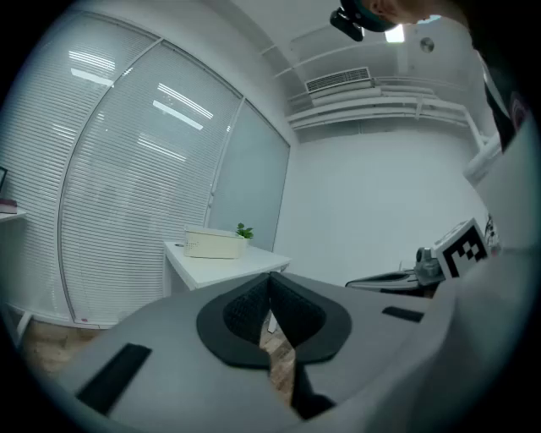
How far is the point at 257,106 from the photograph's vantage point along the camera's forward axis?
1.337 meters

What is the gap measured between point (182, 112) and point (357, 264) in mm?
2393

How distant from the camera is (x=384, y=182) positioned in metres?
1.367

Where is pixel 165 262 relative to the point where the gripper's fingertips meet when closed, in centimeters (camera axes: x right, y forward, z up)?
(-75.8, 61.9, -29.3)

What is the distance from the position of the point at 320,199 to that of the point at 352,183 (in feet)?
1.671

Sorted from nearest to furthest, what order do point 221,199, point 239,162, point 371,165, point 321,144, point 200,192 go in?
point 200,192
point 221,199
point 239,162
point 371,165
point 321,144

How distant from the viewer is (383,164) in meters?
1.397

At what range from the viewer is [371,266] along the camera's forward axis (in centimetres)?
126.8

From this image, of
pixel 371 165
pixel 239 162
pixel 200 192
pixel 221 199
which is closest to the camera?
pixel 200 192

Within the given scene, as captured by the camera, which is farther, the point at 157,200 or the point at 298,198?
the point at 298,198

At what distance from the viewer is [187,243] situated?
1.968ft

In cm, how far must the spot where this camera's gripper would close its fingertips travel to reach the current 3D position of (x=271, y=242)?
180.1

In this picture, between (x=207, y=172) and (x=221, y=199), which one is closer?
(x=207, y=172)

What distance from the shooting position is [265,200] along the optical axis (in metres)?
1.683

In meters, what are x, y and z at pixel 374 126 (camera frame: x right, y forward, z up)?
(1.767, 1.527, 1.485)

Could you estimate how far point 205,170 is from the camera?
990 mm

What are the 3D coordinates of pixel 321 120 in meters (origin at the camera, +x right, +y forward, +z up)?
(0.815, 1.668, 1.486)

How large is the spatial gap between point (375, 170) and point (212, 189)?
2.077 meters

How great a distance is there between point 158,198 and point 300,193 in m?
1.777

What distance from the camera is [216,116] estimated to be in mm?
973

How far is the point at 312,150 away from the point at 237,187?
153.8 centimetres

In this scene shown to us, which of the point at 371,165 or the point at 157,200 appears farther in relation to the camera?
the point at 371,165

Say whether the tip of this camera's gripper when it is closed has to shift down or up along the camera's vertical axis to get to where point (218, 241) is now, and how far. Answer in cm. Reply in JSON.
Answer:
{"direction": "down", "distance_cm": 10.4}

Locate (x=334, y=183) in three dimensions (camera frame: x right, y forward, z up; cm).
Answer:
(94.4, 173.2, 46.0)

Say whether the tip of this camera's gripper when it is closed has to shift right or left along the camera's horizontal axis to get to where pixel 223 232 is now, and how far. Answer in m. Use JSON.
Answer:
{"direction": "left", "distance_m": 0.369}

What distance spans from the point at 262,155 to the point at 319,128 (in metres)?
1.454

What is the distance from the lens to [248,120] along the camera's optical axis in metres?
1.291
